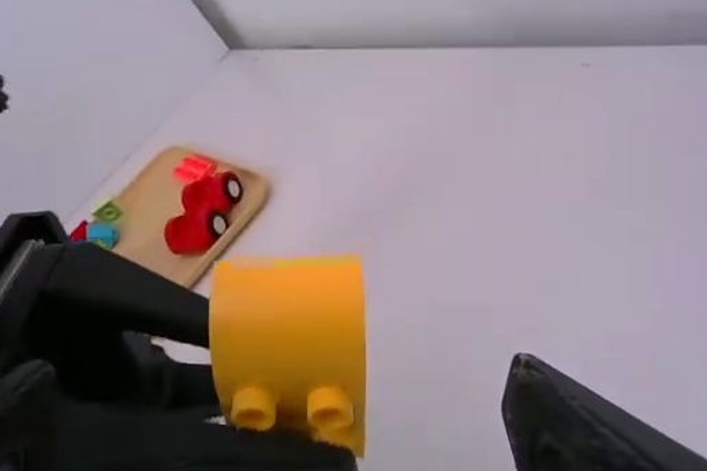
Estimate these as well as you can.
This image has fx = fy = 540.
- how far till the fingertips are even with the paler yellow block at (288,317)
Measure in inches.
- Around 0.7 in to go.
